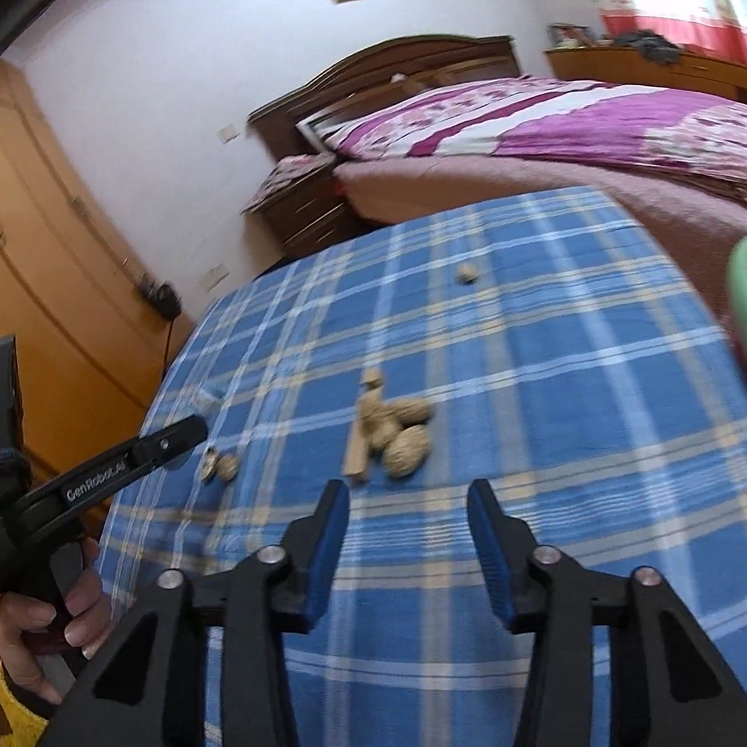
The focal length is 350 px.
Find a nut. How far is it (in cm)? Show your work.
Position in the image: (408, 450)
Edge pixels: (386, 473), (427, 431)
Span in the image = sqrt((427 - 386)^2 + (473 - 431)^2) = 59 px
Real span ≈ 3.0 cm
Distance = focal length * real span / span in the image = 350 * 3.0 / 59 = 17.8 cm
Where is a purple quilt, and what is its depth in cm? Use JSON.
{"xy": [427, 120], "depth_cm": 130.7}
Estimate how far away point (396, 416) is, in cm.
19.3
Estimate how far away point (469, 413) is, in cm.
19.1
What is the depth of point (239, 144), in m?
1.371
